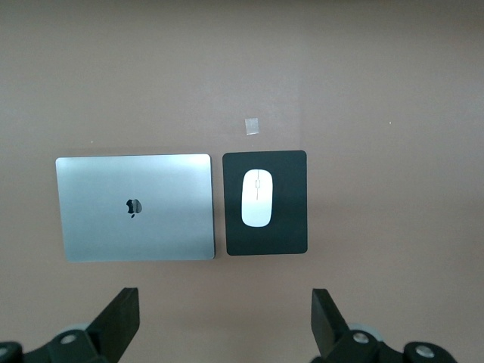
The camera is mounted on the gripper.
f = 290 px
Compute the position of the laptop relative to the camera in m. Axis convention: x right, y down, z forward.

(-0.212, 0.046, 0.576)

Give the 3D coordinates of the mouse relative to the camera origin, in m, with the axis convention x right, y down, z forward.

(0.026, 0.029, 0.580)

